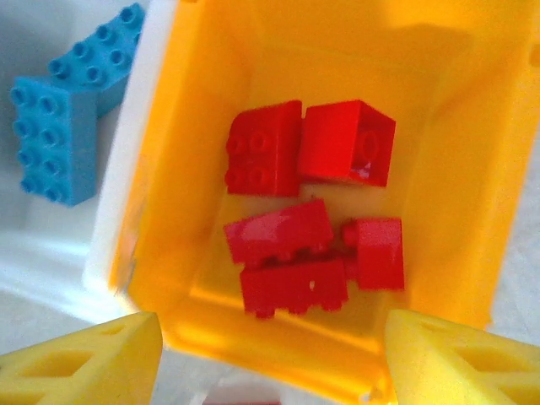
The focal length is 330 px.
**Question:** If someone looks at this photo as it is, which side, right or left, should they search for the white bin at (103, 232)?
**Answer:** Left

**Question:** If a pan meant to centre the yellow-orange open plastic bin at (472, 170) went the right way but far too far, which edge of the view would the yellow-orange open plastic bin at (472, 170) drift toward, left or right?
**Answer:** Left

